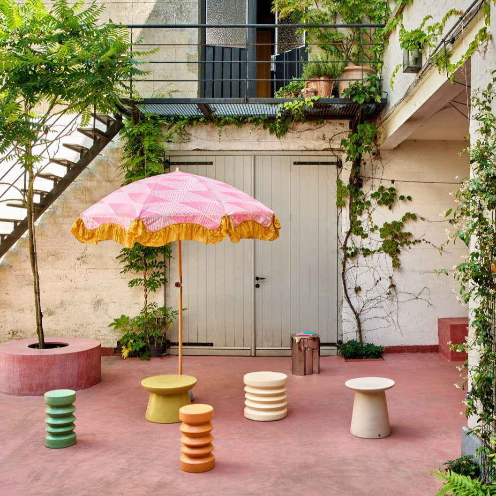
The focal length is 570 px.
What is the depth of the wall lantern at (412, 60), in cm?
557.8
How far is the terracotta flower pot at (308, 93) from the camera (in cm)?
798.8
